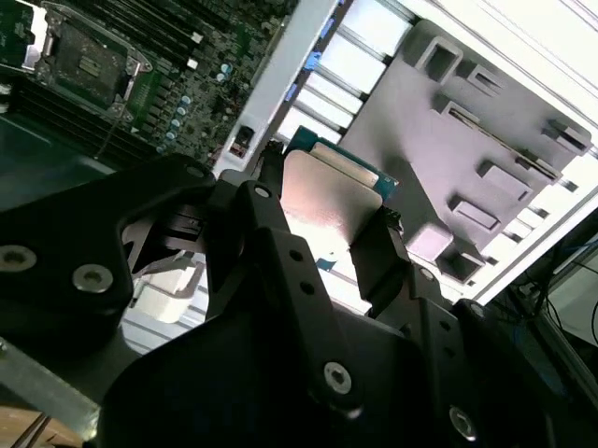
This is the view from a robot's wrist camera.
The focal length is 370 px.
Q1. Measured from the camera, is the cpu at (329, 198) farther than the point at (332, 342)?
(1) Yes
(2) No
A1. 1

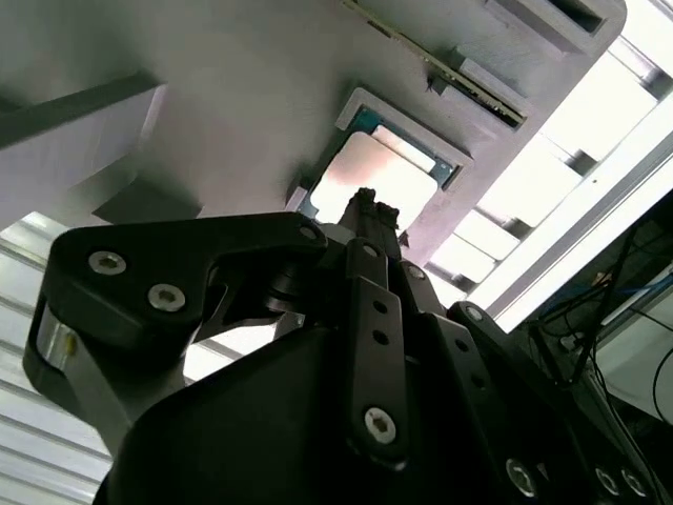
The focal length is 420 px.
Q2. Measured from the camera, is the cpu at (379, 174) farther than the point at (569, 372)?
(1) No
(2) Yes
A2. 1

